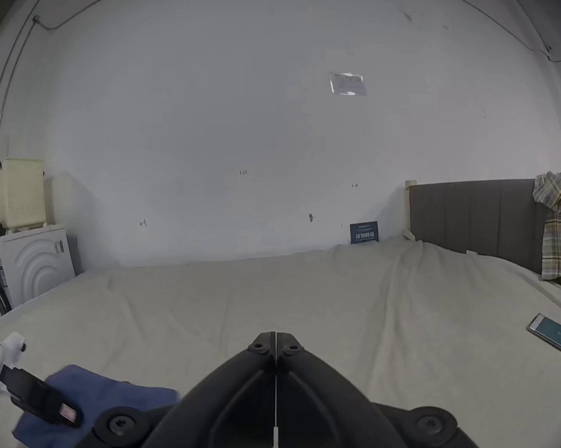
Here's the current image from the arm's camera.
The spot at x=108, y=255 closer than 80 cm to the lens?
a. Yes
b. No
b. No
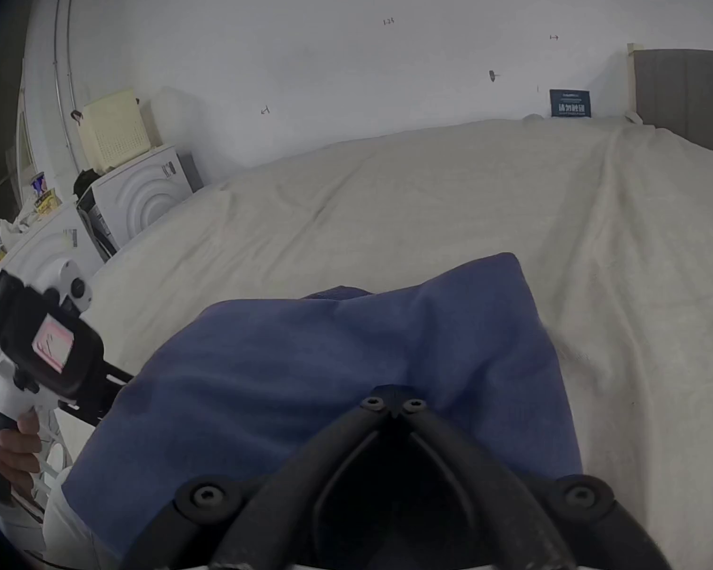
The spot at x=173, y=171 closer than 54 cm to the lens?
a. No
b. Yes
a. No
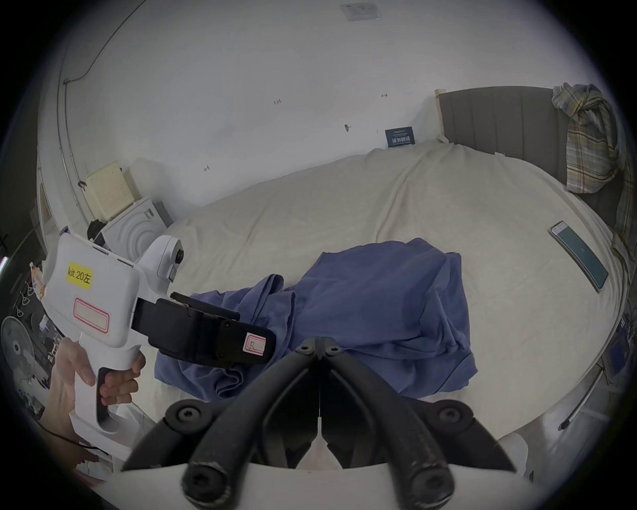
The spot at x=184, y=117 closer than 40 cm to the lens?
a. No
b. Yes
a. No
